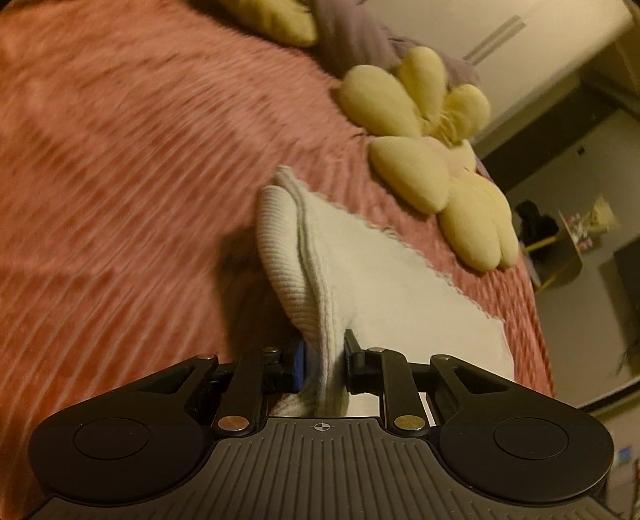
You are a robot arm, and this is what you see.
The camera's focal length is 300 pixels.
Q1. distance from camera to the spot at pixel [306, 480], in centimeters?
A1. 4.5

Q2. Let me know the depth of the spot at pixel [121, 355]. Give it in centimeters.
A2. 14.3

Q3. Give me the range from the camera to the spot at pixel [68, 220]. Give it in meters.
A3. 0.153

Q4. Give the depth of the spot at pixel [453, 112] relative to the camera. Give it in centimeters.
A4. 57.0

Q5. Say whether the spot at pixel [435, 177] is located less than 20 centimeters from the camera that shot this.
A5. No

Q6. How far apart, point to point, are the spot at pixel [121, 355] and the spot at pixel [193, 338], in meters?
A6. 0.051

